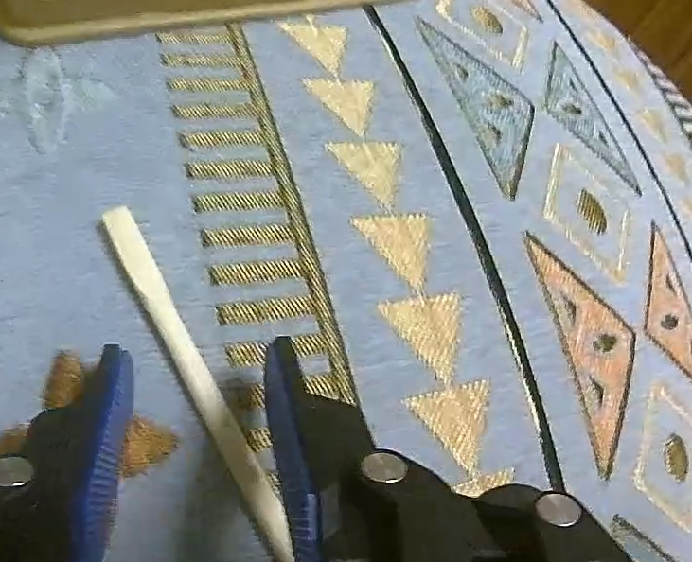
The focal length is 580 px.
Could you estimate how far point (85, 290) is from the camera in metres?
0.130

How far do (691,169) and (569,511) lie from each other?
26.8cm

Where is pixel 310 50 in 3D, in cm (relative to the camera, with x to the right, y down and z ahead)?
(-1.0, -8.0, 19.3)

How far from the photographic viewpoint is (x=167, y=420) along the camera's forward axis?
126 millimetres

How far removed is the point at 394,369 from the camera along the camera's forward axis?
0.155 m

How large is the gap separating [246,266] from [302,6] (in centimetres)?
10.7

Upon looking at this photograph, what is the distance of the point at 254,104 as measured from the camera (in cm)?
17.4

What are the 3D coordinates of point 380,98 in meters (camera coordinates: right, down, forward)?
(0.013, -0.062, 0.195)

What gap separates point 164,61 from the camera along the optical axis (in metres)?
0.167

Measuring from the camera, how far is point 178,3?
16.7 cm

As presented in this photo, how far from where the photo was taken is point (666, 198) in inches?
9.86

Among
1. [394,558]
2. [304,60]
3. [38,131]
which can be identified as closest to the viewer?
[394,558]

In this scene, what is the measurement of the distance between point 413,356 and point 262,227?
5.4 cm

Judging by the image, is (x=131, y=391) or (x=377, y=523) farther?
(x=131, y=391)

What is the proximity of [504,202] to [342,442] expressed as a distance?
0.131 metres

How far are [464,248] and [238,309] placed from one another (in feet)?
0.252

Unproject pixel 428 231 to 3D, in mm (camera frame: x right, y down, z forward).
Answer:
(26, -15, 179)

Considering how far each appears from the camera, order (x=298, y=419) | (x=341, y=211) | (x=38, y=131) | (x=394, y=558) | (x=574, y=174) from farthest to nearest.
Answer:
(x=574, y=174) → (x=341, y=211) → (x=38, y=131) → (x=298, y=419) → (x=394, y=558)

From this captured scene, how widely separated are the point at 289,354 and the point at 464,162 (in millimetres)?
112

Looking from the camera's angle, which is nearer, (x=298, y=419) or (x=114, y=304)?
(x=298, y=419)

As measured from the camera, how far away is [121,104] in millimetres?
155

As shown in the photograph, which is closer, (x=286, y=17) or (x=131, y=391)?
(x=131, y=391)

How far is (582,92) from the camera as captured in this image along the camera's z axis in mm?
254
